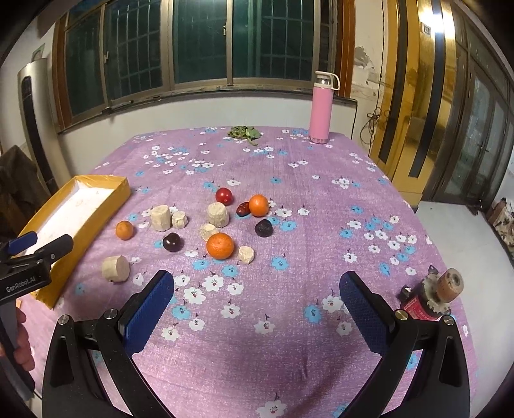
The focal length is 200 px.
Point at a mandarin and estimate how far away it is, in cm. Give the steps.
Pixel: (220, 244)
Opposite edges: (210, 236), (229, 255)
Size in the image = √((229 - 210)² + (255 - 236)²) = 27 px
Physical size ≈ 3.5 cm
Depth = focal length · physical size / size in the image = 200 · 3.5 / 27 = 25.9 cm
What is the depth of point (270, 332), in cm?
18.2
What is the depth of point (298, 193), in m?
0.371
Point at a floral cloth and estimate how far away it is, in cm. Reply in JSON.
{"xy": [263, 338], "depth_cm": 17.6}
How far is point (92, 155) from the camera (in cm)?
135.1
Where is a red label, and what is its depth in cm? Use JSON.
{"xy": [413, 306], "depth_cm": 15.8}
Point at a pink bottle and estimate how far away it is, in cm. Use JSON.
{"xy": [323, 89], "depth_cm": 48.1}
